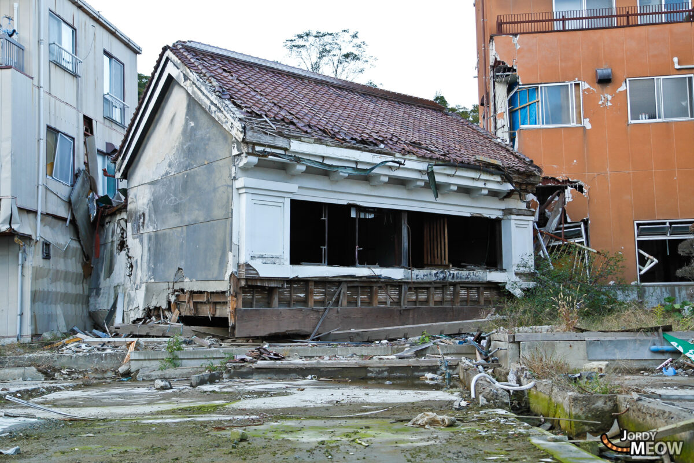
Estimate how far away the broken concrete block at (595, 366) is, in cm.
716.4
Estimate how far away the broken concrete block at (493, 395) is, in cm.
639.8
